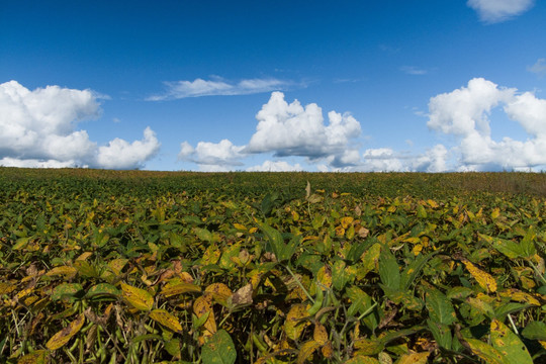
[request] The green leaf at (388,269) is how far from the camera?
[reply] Approximately 84.5 centimetres.
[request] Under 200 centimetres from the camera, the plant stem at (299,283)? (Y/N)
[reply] Y.
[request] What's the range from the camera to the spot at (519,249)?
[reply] Approximately 93.8 centimetres.
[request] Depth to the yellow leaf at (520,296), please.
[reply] Approximately 89.7 centimetres.
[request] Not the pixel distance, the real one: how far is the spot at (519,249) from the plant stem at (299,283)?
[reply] Approximately 48.4 centimetres.
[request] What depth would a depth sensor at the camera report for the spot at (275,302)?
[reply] Approximately 98.0 centimetres.
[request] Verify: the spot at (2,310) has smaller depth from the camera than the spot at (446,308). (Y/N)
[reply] N.
